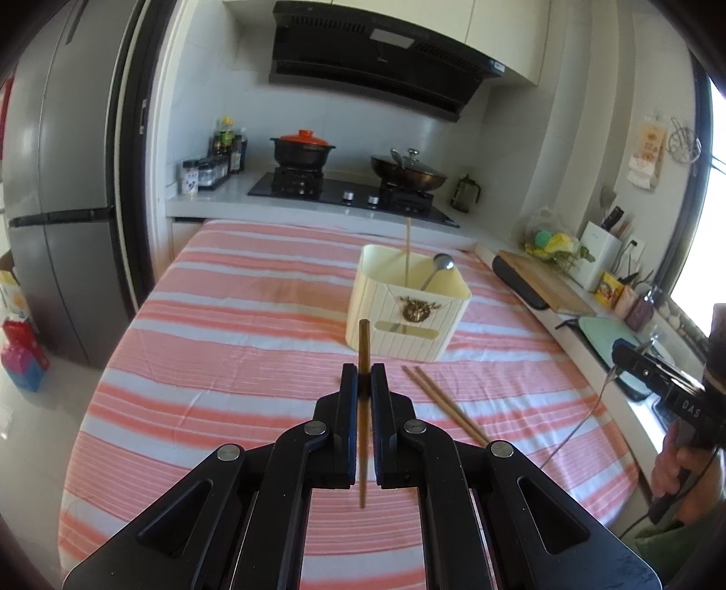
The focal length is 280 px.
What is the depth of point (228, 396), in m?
0.299
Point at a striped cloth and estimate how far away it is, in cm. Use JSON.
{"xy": [230, 353], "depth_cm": 35.5}
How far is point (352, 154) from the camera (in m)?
1.209
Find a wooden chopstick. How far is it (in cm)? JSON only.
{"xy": [419, 377], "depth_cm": 39.9}
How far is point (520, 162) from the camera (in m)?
0.939
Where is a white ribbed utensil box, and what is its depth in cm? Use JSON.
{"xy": [379, 297], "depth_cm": 36.6}
